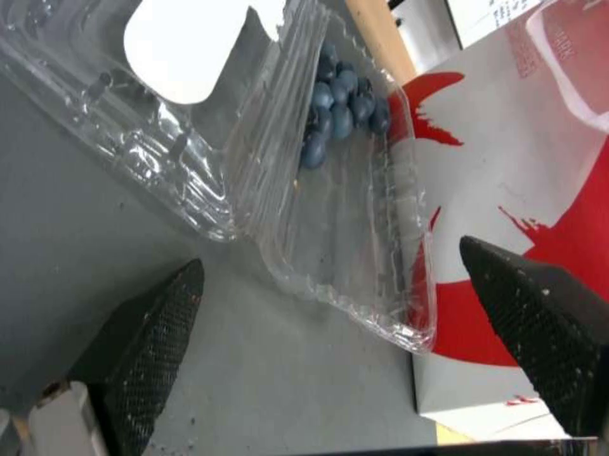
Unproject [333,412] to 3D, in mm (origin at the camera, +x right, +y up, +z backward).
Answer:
(15, -74, -166)

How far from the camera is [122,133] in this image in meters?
0.110

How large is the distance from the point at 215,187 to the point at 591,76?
252 millimetres

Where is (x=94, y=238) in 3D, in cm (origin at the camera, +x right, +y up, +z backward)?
(-6.6, -0.2, -9.5)

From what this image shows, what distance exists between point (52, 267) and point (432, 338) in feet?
0.794

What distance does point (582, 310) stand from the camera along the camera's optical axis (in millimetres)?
74

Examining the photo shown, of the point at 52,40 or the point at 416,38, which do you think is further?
the point at 416,38

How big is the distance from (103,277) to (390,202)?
26.1 centimetres

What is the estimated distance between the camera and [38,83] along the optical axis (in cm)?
9.3

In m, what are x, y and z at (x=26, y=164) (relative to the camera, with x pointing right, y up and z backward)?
(-0.079, 0.014, -0.086)

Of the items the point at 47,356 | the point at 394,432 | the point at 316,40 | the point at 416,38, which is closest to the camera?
the point at 47,356

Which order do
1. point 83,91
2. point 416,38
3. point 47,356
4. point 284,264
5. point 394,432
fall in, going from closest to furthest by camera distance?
point 47,356
point 83,91
point 284,264
point 394,432
point 416,38

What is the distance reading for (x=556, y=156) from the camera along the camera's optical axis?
215 millimetres

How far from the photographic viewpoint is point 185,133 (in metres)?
0.132

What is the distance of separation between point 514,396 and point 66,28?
0.285 m

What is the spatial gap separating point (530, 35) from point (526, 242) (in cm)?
13.9

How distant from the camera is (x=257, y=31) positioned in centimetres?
19.2

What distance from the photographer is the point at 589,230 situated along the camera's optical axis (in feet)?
0.646

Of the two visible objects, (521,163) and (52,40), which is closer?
(52,40)

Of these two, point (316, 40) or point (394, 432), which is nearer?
point (394, 432)

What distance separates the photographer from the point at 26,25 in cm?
9.4

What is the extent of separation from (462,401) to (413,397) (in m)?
0.035

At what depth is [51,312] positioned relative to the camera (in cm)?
8.3
